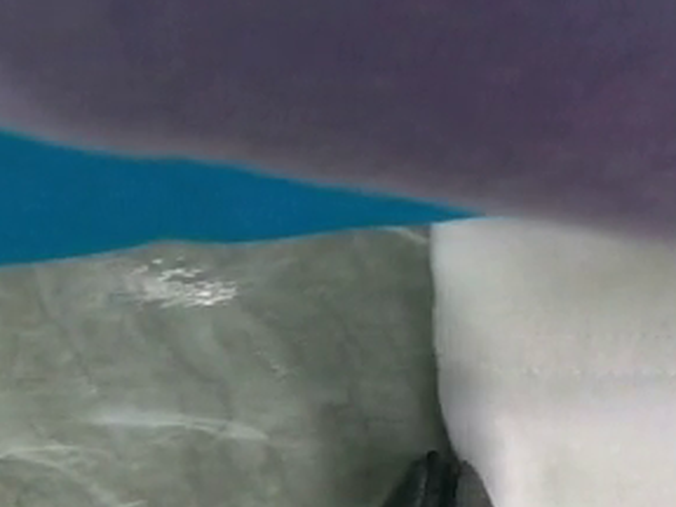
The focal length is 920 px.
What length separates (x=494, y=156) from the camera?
0.418 feet

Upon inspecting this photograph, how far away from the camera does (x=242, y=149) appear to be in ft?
0.43

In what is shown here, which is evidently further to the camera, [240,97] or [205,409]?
[205,409]

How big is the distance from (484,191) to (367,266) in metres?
0.02

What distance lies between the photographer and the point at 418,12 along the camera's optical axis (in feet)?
0.39

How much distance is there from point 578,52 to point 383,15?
25 millimetres

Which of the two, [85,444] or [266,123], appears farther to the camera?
[85,444]

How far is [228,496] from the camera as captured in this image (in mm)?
152

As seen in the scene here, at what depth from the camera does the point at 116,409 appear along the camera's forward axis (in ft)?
0.49

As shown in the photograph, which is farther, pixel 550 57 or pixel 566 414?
pixel 566 414

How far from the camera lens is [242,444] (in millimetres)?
150

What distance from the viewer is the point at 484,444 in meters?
0.15

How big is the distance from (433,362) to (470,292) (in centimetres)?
1.4

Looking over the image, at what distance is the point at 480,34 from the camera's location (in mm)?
119

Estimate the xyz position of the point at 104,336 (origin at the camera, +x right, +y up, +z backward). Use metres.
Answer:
(-0.035, -0.013, -0.148)

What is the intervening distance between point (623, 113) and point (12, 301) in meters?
0.09

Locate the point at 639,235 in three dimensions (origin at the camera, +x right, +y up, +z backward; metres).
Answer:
(0.046, 0.003, -0.136)

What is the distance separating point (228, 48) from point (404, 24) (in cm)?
2.3

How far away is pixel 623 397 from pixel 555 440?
13 millimetres

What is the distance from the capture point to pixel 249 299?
14.5 centimetres

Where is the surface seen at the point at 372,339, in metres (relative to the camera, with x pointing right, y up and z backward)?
(0.006, -0.014, -0.146)
